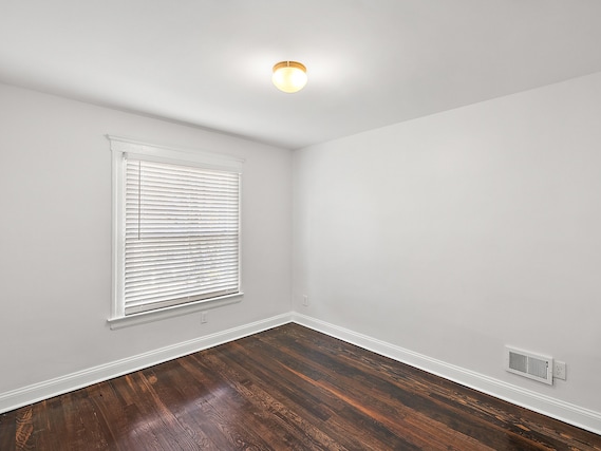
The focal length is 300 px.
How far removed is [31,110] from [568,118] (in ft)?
13.7

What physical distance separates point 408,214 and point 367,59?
1661mm

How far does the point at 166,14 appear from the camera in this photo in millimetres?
1560

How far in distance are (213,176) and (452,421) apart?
3.25m

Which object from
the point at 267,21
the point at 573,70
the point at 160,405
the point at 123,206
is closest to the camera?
the point at 267,21

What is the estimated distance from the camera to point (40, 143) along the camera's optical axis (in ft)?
8.30

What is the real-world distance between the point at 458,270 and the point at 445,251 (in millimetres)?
211

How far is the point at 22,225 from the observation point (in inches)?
96.9

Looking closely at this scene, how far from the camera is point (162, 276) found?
3.17m

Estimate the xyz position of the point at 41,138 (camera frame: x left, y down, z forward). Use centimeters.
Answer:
(212, -71, 253)

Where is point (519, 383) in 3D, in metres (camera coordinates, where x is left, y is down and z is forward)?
(-1.77, 1.28, 2.34)

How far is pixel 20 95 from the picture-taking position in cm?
245

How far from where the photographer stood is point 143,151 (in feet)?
9.90

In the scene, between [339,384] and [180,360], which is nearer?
[339,384]

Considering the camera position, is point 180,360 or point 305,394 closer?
point 305,394

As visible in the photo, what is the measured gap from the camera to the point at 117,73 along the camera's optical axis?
2191 millimetres

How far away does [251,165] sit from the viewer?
12.8 feet

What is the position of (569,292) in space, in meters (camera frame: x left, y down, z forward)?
(-2.01, 0.50, 2.13)

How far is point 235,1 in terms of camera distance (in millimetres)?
1463

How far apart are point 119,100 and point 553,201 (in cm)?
366

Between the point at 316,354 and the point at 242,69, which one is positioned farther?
the point at 316,354

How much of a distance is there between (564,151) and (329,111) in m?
1.91

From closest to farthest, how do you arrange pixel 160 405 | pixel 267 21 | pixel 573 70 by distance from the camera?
1. pixel 267 21
2. pixel 573 70
3. pixel 160 405
